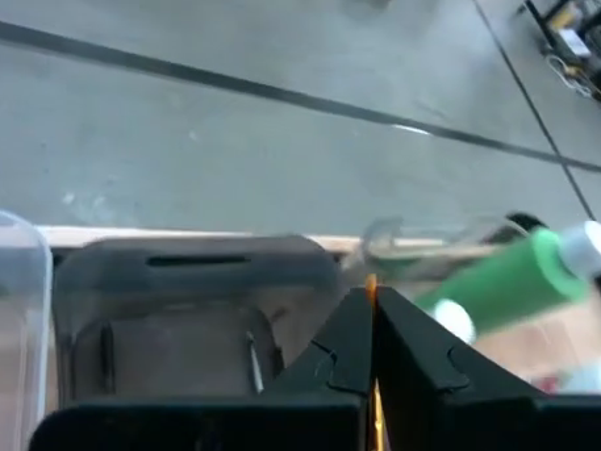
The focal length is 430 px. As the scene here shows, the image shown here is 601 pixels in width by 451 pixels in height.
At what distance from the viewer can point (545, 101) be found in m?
2.771

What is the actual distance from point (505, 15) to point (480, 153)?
6.246ft

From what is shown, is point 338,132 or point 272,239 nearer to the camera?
point 272,239

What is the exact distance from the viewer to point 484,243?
29.2 cm

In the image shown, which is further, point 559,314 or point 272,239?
point 559,314

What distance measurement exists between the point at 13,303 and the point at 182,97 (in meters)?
1.359

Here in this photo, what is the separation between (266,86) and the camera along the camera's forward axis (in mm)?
1681

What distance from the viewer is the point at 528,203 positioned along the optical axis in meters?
2.090

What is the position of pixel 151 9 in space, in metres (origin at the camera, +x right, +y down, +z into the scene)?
(-0.545, -0.796, 1.615)

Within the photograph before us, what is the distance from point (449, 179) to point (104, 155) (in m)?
1.396

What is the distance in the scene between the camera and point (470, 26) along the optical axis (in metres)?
2.840

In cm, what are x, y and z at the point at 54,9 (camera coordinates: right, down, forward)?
(-78.6, -69.3, 142.7)

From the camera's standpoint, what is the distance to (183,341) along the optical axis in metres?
0.259

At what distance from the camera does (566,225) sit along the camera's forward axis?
2.143m

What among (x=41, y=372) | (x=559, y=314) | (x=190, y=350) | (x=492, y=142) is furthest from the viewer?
(x=492, y=142)

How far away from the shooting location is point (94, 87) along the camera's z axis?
134.9cm

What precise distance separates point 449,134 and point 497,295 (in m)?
1.985

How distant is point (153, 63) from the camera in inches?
58.81

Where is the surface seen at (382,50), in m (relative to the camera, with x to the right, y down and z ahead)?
(0.426, -0.908, 2.190)

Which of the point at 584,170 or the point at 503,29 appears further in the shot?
the point at 503,29

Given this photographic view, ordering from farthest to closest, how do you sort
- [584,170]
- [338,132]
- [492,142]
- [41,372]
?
[584,170] → [492,142] → [338,132] → [41,372]

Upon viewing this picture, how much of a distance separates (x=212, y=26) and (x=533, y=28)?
300.9cm

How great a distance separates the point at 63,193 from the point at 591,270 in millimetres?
1212
